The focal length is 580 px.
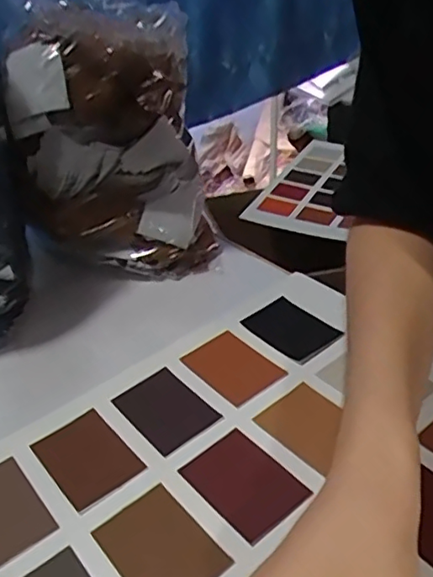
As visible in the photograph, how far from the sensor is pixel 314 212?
1103 mm

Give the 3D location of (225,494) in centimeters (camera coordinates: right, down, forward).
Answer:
(0.5, 12.0, 33.9)

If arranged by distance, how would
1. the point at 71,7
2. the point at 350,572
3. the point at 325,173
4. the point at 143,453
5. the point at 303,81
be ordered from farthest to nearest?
the point at 303,81 > the point at 325,173 > the point at 71,7 > the point at 143,453 > the point at 350,572

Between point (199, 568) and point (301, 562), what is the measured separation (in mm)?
88

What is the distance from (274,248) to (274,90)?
0.885 metres

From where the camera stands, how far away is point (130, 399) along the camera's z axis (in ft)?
1.350

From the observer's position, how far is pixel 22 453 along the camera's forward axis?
0.376m

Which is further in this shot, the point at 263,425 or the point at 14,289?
the point at 14,289

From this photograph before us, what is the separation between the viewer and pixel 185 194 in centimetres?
54.1

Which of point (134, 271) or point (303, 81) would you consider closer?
point (134, 271)

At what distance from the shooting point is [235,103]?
175.1cm

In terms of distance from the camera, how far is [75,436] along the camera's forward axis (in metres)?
0.389

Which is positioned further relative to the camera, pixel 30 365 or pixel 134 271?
pixel 134 271

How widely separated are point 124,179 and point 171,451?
0.247 meters

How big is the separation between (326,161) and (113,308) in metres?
0.844

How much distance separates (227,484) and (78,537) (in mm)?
88

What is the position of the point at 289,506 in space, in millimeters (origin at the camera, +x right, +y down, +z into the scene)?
(41, 121, 323)

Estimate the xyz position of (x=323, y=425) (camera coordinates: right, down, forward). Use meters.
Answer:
(0.067, 0.086, 0.364)

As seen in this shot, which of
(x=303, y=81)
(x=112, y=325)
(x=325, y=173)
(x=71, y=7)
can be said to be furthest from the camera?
(x=303, y=81)

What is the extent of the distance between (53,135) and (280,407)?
0.917ft

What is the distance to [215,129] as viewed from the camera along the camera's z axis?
2.011 meters

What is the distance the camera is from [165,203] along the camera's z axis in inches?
20.75

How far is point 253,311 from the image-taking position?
1.552 feet
